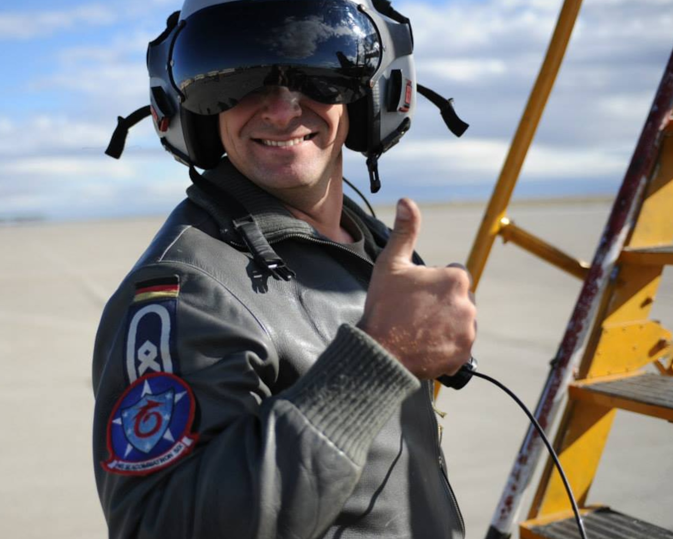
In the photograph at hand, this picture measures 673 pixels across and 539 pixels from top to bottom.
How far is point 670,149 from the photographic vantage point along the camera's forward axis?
2.27 metres

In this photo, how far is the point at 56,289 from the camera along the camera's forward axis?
31.8 ft

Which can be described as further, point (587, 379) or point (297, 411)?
point (587, 379)

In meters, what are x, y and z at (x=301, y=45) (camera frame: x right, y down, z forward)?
(-0.06, -0.41, 1.47)

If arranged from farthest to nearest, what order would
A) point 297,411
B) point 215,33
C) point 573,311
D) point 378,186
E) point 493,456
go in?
1. point 493,456
2. point 573,311
3. point 378,186
4. point 215,33
5. point 297,411

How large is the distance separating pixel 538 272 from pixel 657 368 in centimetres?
772

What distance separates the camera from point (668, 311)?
7289 millimetres

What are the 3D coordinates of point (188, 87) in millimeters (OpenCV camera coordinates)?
(-286, -352, 1543)

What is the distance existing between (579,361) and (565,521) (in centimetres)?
44

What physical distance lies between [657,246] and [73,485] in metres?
3.07

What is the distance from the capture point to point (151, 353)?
1155 millimetres

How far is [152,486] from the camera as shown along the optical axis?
3.58 feet

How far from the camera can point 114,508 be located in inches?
44.3

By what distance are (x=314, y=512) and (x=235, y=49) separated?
839mm

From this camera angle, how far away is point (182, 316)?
3.91 ft

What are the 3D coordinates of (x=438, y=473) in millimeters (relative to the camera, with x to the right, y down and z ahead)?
(192, 385, 1506)

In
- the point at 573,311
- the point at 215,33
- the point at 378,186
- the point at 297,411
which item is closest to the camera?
the point at 297,411

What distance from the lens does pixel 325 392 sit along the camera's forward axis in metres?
1.08

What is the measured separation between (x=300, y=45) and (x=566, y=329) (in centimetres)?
119

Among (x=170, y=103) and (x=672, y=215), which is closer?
(x=170, y=103)

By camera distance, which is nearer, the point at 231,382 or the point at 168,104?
the point at 231,382

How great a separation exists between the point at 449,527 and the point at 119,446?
668mm

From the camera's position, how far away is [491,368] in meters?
5.86
